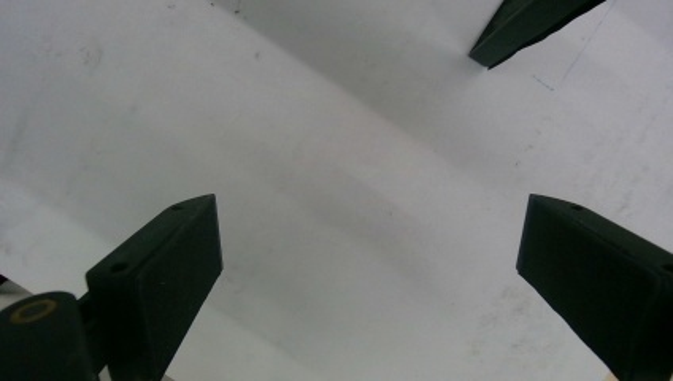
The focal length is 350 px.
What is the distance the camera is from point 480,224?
0.627 feet

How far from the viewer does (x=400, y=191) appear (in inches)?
7.44

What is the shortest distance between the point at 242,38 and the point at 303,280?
13.5cm

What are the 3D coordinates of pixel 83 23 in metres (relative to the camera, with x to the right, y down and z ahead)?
(-0.133, -0.089, 0.181)

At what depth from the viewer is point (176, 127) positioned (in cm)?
18.4

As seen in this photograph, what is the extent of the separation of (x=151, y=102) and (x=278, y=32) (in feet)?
0.255

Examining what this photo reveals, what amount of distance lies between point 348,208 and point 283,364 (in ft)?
0.308

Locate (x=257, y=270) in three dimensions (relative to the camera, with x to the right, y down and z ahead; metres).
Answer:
(-0.042, 0.043, 0.188)

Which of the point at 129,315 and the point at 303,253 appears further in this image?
the point at 303,253

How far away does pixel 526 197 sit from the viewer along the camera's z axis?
0.627 ft

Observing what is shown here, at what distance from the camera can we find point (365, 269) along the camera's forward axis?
190mm

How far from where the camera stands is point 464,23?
0.187 metres

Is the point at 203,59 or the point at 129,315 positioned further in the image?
the point at 203,59

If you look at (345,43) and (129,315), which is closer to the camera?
(129,315)

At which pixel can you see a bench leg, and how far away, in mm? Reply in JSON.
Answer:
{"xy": [524, 27], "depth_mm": 148}

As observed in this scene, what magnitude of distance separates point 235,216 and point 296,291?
5.2 cm

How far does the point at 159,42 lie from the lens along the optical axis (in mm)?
182

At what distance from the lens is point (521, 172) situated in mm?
191
